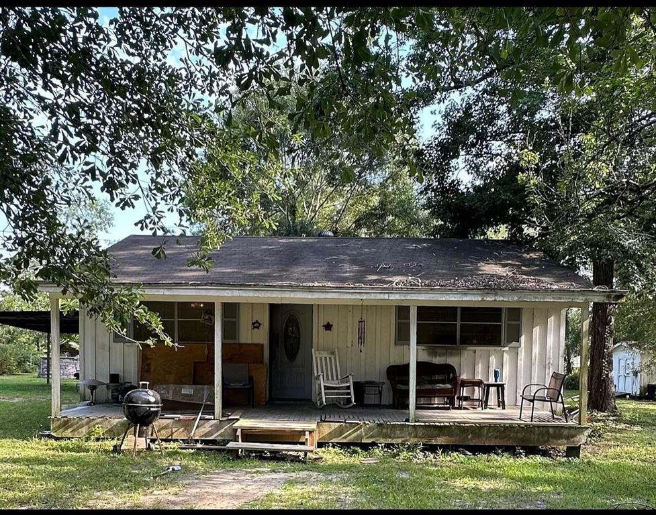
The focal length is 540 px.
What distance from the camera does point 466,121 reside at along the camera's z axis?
45.0 ft

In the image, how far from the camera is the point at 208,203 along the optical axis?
5.20 m

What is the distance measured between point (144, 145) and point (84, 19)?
1110 mm

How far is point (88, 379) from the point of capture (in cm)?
999

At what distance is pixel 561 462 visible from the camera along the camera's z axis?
25.3 ft

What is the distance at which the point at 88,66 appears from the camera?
418cm

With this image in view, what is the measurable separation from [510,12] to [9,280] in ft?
12.8

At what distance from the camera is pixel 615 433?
10.1 metres

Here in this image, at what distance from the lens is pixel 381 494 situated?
5770 millimetres

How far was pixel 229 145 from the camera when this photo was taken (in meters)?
5.09

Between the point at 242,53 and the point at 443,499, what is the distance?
4.90 meters

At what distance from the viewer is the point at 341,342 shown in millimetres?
10078

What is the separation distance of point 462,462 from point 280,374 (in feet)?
13.6

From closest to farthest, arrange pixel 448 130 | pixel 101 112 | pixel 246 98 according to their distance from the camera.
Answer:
pixel 246 98 < pixel 101 112 < pixel 448 130

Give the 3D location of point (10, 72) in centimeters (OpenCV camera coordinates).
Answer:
(-252, -147, 425)

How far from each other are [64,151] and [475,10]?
313 cm

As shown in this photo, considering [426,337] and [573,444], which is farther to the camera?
[426,337]

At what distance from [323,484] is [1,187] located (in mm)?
4599

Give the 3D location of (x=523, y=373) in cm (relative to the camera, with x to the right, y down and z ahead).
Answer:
(360, 213, 988)

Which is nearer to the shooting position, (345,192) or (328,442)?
(328,442)

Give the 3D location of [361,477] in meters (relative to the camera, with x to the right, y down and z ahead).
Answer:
(0.41, 2.68, 6.51)

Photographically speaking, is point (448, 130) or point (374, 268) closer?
point (374, 268)

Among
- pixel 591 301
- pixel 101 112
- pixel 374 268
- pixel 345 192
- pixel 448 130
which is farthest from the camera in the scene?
pixel 345 192
